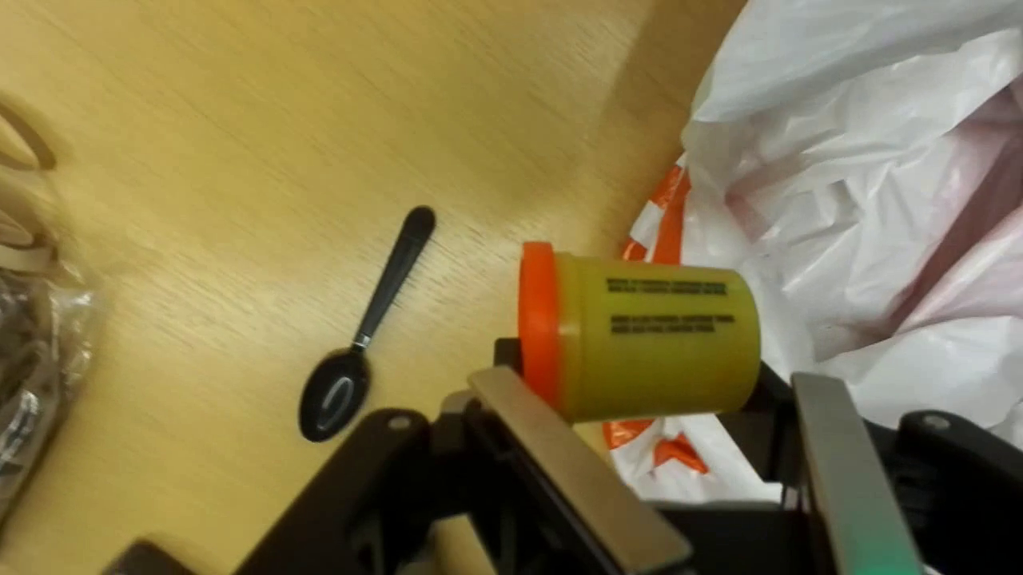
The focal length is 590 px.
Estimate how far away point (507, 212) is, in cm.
33.0
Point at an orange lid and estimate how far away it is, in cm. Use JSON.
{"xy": [538, 272], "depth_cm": 13.8}
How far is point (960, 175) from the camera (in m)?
0.33
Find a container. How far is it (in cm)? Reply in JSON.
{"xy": [637, 330], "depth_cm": 13.2}
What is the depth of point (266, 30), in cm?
29.8
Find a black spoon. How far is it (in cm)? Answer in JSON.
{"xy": [336, 390], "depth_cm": 34.6}
